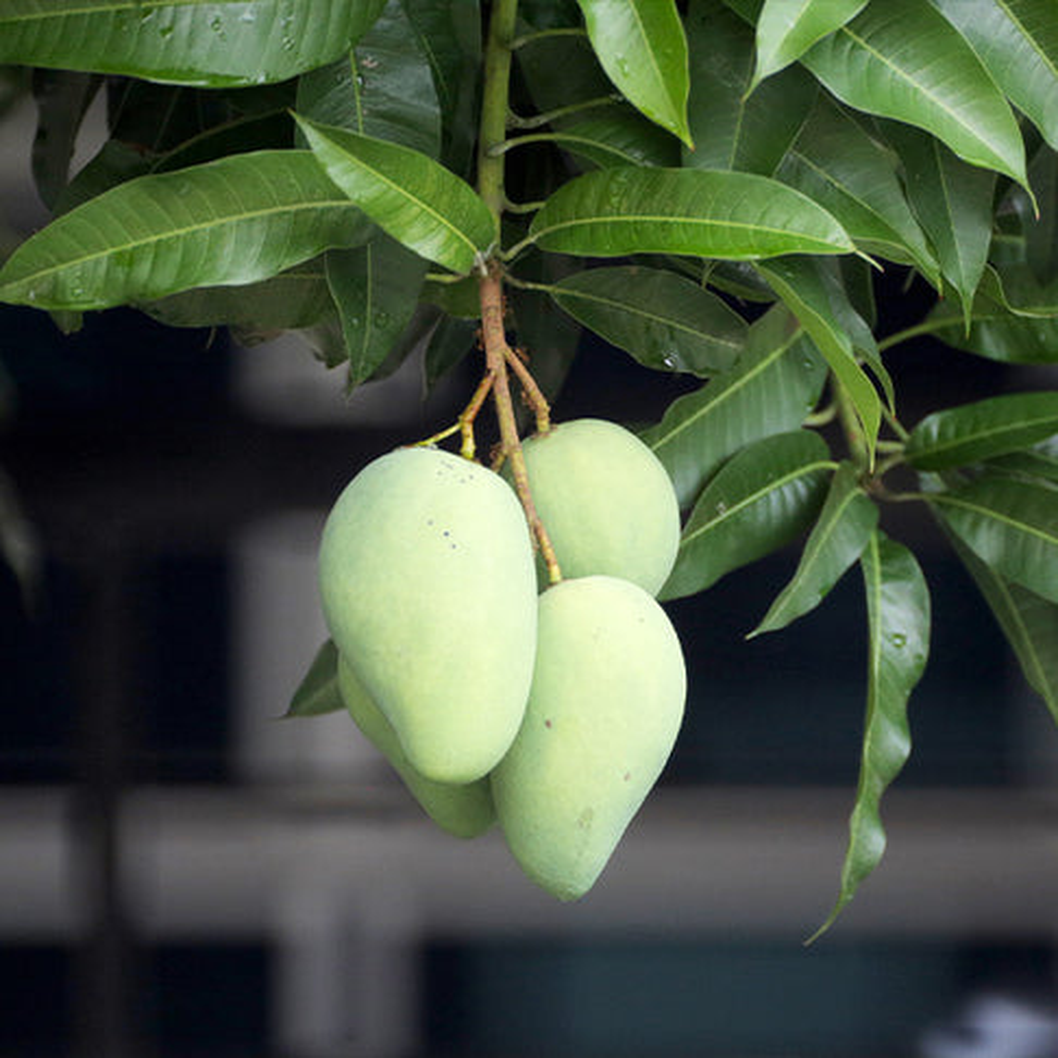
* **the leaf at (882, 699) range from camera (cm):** 104
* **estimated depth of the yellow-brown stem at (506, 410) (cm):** 85
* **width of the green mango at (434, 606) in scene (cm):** 7
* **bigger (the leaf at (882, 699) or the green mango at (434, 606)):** leaf
